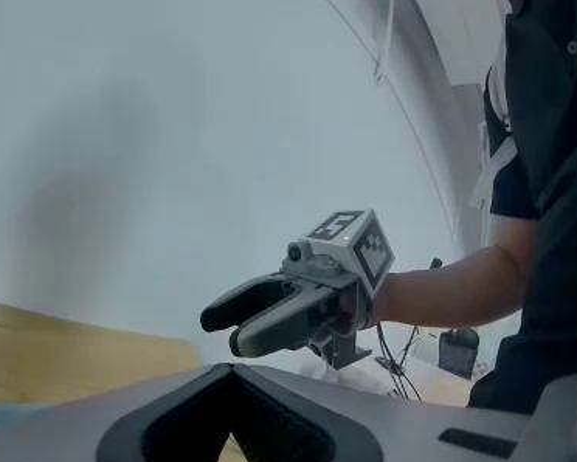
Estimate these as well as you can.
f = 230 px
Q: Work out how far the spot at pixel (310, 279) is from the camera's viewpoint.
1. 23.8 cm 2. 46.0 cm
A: 1
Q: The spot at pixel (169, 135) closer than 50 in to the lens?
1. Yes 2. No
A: 1
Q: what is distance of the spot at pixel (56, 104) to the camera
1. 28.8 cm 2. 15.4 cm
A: 1
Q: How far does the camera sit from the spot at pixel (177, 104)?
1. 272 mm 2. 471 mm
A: 2
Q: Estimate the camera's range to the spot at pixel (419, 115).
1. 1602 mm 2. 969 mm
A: 1
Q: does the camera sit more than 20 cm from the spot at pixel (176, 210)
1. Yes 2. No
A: 1
